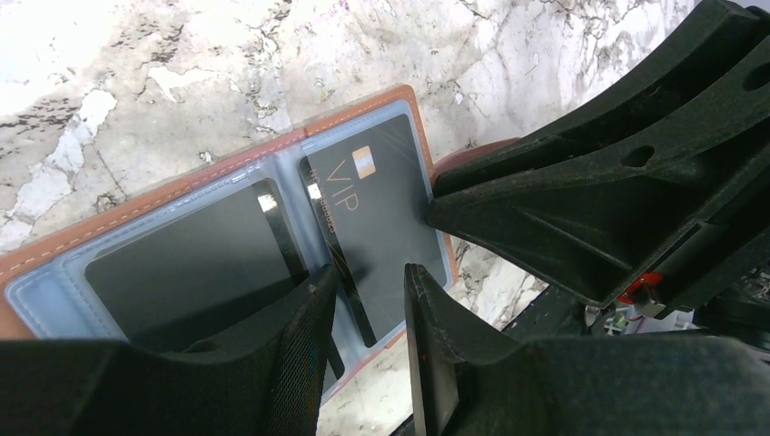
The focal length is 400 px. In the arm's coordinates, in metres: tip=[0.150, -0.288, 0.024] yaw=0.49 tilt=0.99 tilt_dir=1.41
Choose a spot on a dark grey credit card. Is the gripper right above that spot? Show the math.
Dark grey credit card: at (361, 176)
Where the gripper would land: (357, 268)
Gap right in the image ≈ 0.002 m
Gap up in the image ≈ 0.035 m
Image right, in the arm's axes = (cos(yaw), sin(yaw)) = (cos(0.49), sin(0.49)) = (0.882, 0.471)
Image up, in the arm's axes = (-sin(yaw), cos(yaw)) = (-0.471, 0.882)
Move = gap right × image right + gap up × image up = 0.002 × (0.882, 0.471) + 0.035 × (-0.471, 0.882) = (-0.015, 0.032) m
New position = tip + move = (0.150, -0.288) + (-0.015, 0.032) = (0.135, -0.256) m
Length of the move = √((-0.015)² + 0.032²) = 0.035 m
Lined up (within 0.02 m)? 0.035 ≥ 0.02, so no
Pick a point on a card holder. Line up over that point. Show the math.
Card holder: at (151, 276)
Where the gripper would land: (357, 268)
Gap right in the image ≈ -0.071 m
Gap up in the image ≈ 0.011 m, after correcting for the viewing angle (in raw pixels, the point is below the landing spot)
Image right, in the arm's axes = (cos(yaw), sin(yaw)) = (cos(0.49), sin(0.49)) = (0.882, 0.471)
Image up, in the arm's axes = (-sin(yaw), cos(yaw)) = (-0.471, 0.882)
Move = gap right × image right + gap up × image up = -0.071 × (0.882, 0.471) + 0.011 × (-0.471, 0.882) = (-0.068, -0.024) m
New position = tip + move = (0.150, -0.288) + (-0.068, -0.024) = (0.082, -0.312) m
Length of the move = √((-0.068)² + (-0.024)²) = 0.072 m
Already lined up (within 0.02 m)? 0.072 ≥ 0.02, so no
